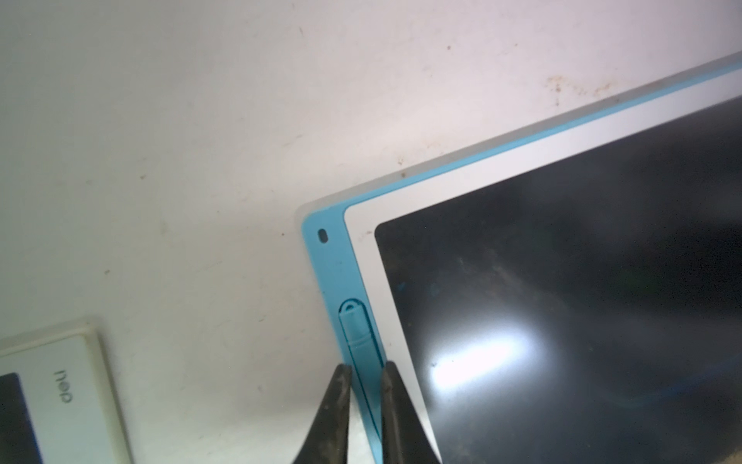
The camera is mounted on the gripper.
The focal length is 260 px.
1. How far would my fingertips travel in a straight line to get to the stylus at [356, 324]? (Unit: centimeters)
2.4 cm
